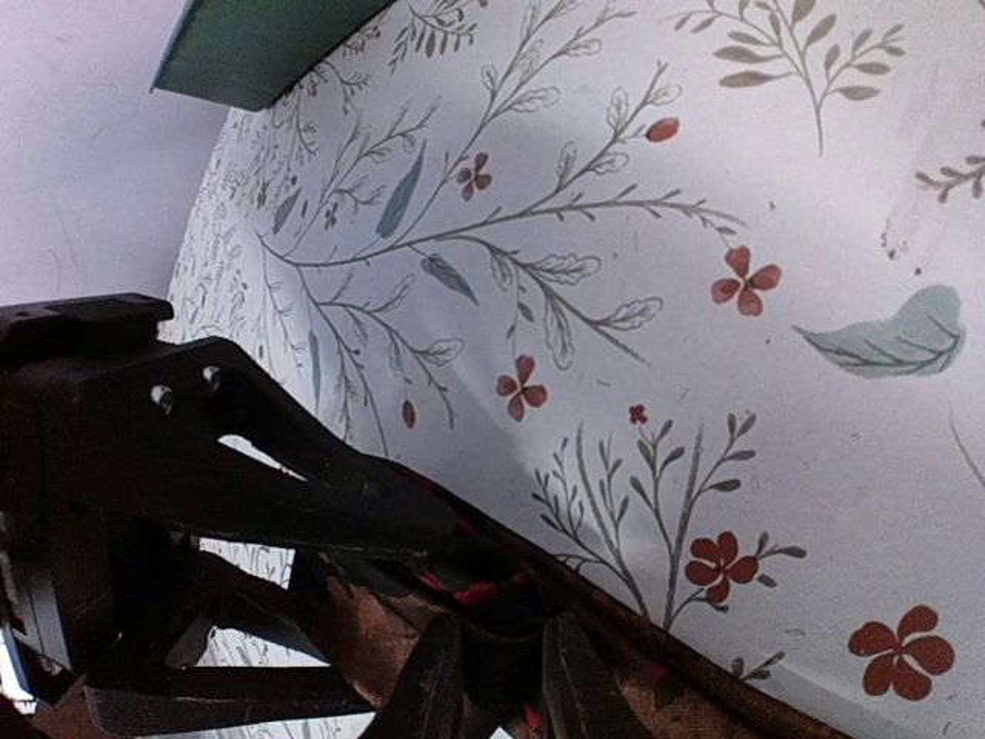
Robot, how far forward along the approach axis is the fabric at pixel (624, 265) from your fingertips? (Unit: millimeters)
39 mm
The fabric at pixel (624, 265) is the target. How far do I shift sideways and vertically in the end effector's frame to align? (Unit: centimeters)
Right by 2.5 cm, up by 6.2 cm
